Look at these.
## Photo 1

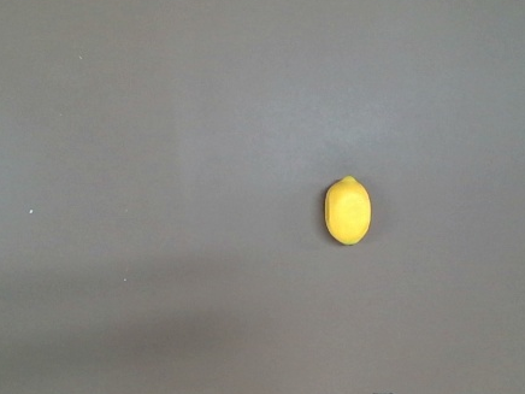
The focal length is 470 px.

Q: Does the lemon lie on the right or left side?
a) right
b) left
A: a
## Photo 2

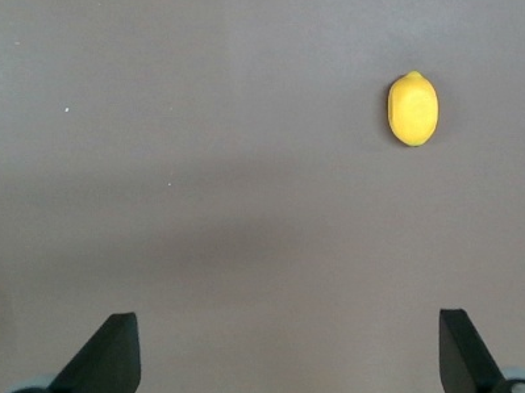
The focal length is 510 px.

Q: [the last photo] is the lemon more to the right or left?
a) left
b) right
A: b
